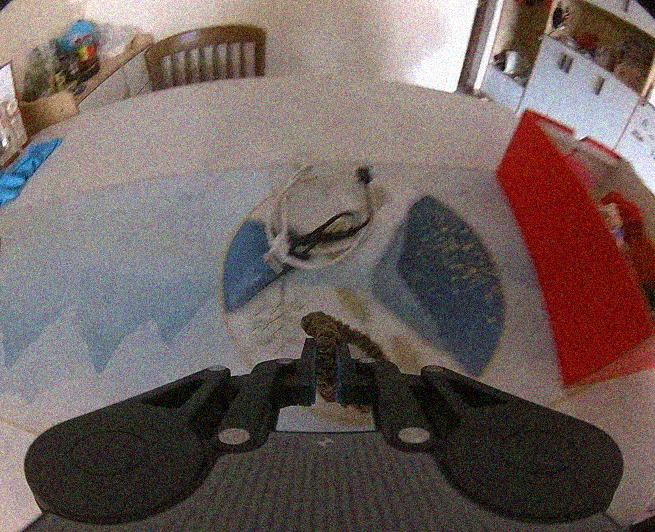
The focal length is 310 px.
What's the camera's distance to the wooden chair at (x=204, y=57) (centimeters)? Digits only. 82.0
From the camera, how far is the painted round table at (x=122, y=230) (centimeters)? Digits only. 25.3
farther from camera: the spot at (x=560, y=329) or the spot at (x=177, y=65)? spot at (x=177, y=65)
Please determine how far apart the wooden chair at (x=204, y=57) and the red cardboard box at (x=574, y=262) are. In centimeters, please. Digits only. 117.0
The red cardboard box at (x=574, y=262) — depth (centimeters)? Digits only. 18.9
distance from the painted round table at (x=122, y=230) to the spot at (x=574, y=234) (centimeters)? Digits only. 41.3
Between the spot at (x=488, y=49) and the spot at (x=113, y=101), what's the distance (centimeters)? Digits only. 295.0
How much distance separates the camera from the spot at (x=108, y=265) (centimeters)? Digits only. 22.9
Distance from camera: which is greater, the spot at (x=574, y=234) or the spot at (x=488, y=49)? spot at (x=488, y=49)
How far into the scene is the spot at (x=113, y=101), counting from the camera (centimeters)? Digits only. 58.7
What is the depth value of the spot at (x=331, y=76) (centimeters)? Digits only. 48.2
